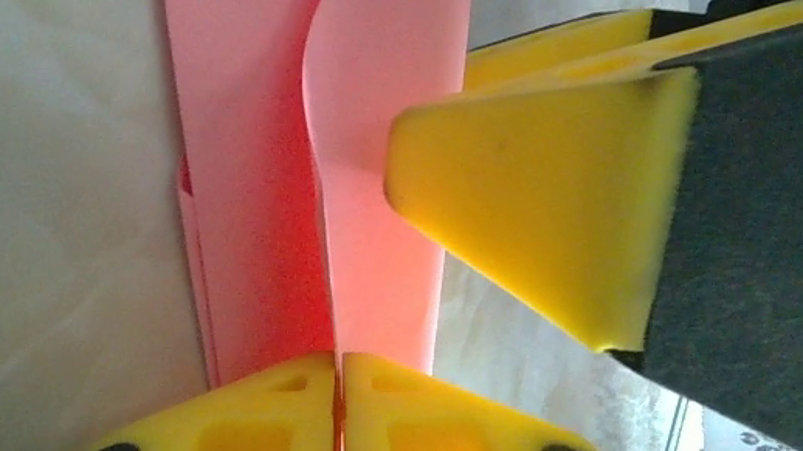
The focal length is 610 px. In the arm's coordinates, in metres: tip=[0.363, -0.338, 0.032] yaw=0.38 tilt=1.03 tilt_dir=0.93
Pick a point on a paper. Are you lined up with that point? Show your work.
Paper: pixel (383, 31)
Going straight down, the gripper lands at: (277, 366)
Offset right in the picture ≈ 0.018 m
Offset up in the picture ≈ 0.058 m
Picture right, in the arm's axes = (cos(yaw), sin(yaw)) = (cos(0.38), sin(0.38)) = (0.929, 0.371)
Picture up, in the arm's axes = (-sin(yaw), cos(yaw)) = (-0.371, 0.929)
Move = offset right * picture right + offset up * picture up = 0.018 * (0.929, 0.371) + 0.058 * (-0.371, 0.929) = (-0.005, 0.061) m
Goal = tip + move = (0.363, -0.338) + (-0.005, 0.061) = (0.358, -0.277) m
Distance to move = sqrt((-0.005)^2 + 0.061^2) = 0.061 m
Lined up (within 0.02 m)? 0.061 >= 0.02, so no
